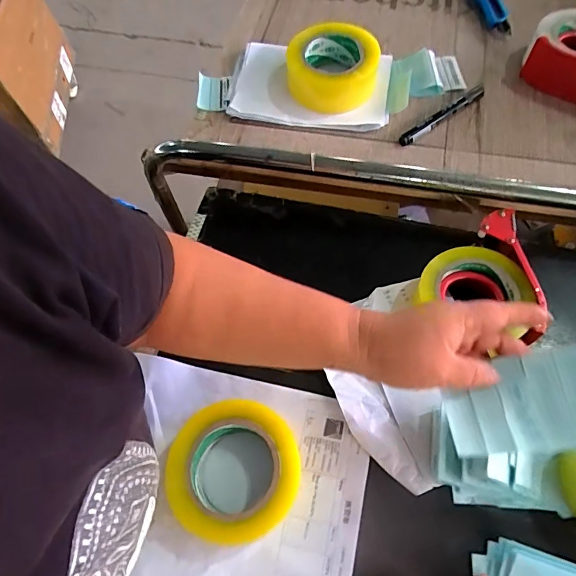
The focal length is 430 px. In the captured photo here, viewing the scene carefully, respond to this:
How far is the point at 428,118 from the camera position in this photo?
57.5 cm

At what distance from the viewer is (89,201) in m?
0.24

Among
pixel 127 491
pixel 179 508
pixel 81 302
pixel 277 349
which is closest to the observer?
pixel 81 302

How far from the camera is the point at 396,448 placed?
0.42m

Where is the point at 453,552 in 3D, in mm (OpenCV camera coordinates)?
(149, 238, 386)

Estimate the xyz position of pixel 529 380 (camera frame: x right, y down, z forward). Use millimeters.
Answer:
(186, 71, 332)

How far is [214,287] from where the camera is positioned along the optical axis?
0.33 meters

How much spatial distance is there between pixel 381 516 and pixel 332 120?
481 mm

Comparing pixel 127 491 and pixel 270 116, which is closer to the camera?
pixel 127 491

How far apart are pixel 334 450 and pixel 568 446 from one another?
0.20 meters

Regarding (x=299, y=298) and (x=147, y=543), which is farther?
(x=147, y=543)

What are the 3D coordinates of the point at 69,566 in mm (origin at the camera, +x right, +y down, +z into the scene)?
(-102, 130, 200)

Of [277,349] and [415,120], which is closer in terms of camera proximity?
[277,349]

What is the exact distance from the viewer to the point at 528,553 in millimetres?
372

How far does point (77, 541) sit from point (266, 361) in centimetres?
18.1

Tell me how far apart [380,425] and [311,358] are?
143mm

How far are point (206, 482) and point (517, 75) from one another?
67.2 cm

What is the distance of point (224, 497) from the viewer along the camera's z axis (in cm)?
42.2

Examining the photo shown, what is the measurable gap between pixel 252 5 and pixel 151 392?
2.104ft

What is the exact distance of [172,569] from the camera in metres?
0.39

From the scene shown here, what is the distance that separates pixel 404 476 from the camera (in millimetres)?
407

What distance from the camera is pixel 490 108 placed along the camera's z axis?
0.59 m

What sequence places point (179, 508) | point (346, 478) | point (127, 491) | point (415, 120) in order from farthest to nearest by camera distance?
1. point (415, 120)
2. point (346, 478)
3. point (179, 508)
4. point (127, 491)
